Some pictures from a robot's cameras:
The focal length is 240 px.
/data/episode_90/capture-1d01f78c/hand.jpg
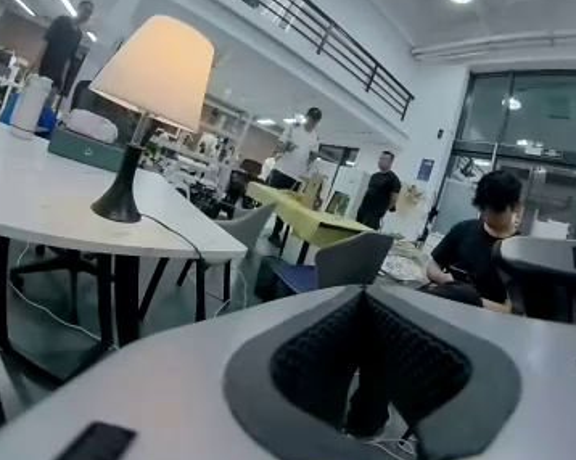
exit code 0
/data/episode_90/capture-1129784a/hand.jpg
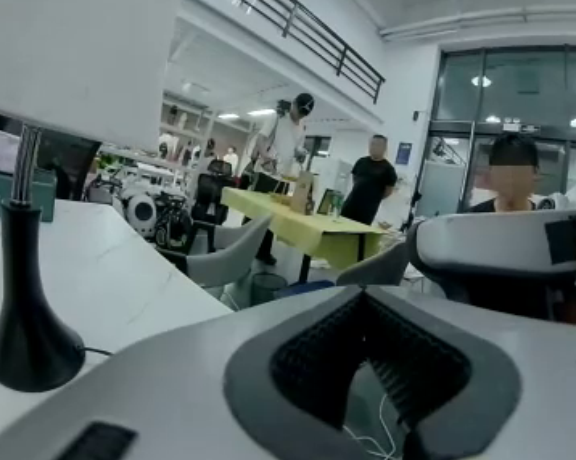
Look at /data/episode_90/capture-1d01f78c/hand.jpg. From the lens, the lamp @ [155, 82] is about 1.1 feet away.
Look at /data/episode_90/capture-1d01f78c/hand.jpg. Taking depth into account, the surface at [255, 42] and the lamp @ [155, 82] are 10.8 feet apart.
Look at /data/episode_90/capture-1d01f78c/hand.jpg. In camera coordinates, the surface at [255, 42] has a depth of 9.0 feet.
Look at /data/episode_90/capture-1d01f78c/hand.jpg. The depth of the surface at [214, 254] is 1.6 feet.
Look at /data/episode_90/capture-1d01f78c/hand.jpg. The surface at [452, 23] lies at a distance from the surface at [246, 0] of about 13.9 feet.
